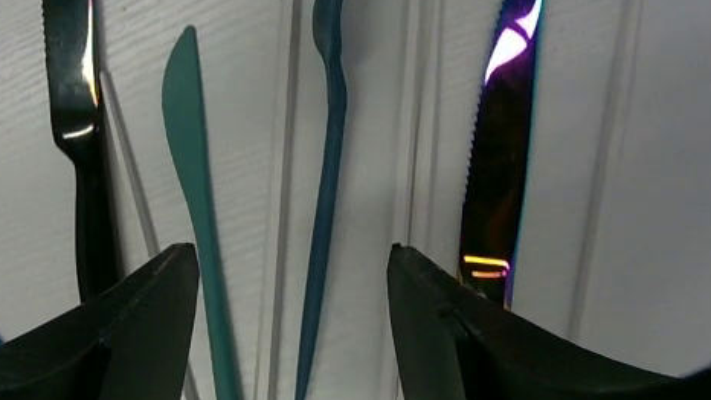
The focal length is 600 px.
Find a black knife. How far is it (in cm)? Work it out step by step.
Pixel: (72, 28)
Edges: (45, 57), (100, 53)
Apparent size = sqrt((100 - 45)^2 + (57 - 53)^2) = 55 px
Actual size: about 2.0 cm
Distance = focal length * actual size / apparent size = 600 * 2.0 / 55 = 21.8 cm
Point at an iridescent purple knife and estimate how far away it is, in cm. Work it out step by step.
Pixel: (499, 150)
Edges: (477, 116), (530, 122)
Apparent size = sqrt((530 - 477)^2 + (122 - 116)^2) = 53 px
Actual size: about 1.7 cm
Distance = focal length * actual size / apparent size = 600 * 1.7 / 53 = 19.2 cm
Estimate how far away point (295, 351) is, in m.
0.221
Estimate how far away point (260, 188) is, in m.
0.211
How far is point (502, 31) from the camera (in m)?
0.189
